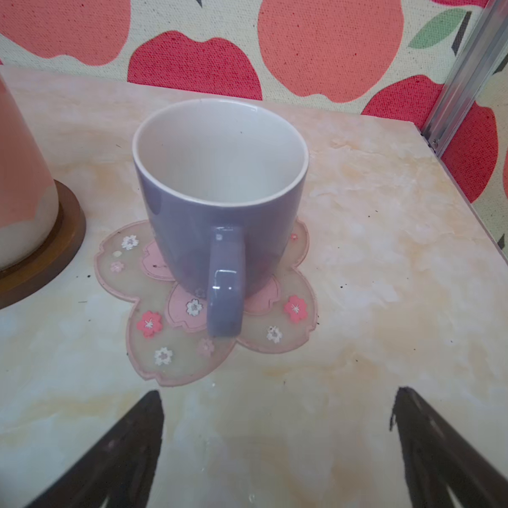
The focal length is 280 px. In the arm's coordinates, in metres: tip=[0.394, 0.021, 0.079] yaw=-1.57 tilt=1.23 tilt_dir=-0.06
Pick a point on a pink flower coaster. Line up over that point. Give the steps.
Pink flower coaster: pixel (174, 353)
Going straight down, the gripper lands at: (256, 450)
Gap right in the picture ≈ -0.050 m
Gap up in the picture ≈ 0.042 m
Picture right, in the arm's axes = (cos(yaw), sin(yaw)) = (cos(-1.57), sin(-1.57)) = (0.001, -1.000)
Picture up, in the arm's axes = (-sin(yaw), cos(yaw)) = (1.000, 0.001)
Move = gap right · picture right + gap up · picture up = -0.050 · (0.001, -1.000) + 0.042 · (1.000, 0.001) = (0.042, 0.050) m
New position = tip + move = (0.394, 0.021) + (0.042, 0.050) = (0.436, 0.071) m
Length of the move = √(0.042² + 0.050²) = 0.065 m
Already lined up (within 0.02 m)? 0.065 ≥ 0.02, so no
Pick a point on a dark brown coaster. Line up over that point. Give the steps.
Dark brown coaster: pixel (25, 277)
Going straight down, the gripper lands at: (256, 450)
Gap right in the picture ≈ -0.143 m
Gap up in the picture ≈ 0.072 m
Picture right, in the arm's axes = (cos(yaw), sin(yaw)) = (cos(-1.57), sin(-1.57)) = (0.001, -1.000)
Picture up, in the arm's axes = (-sin(yaw), cos(yaw)) = (1.000, 0.001)
Move = gap right · picture right + gap up · picture up = -0.143 · (0.001, -1.000) + 0.072 · (1.000, 0.001) = (0.072, 0.143) m
New position = tip + move = (0.394, 0.021) + (0.072, 0.143) = (0.466, 0.164) m
Length of the move = √(0.072² + 0.143²) = 0.160 m
Already lined up (within 0.02 m)? 0.160 ≥ 0.02, so no
